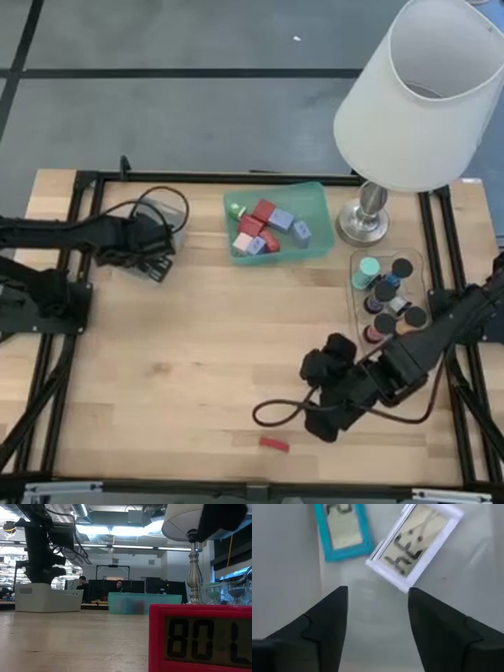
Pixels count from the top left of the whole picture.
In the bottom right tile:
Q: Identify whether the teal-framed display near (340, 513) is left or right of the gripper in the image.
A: My answer: left.
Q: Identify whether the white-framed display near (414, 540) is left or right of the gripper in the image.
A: My answer: right.
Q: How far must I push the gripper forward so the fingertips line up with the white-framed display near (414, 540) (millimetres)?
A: 45 mm or so.
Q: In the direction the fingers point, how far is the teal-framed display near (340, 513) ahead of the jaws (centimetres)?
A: The teal-framed display near (340, 513): 6.5 cm.
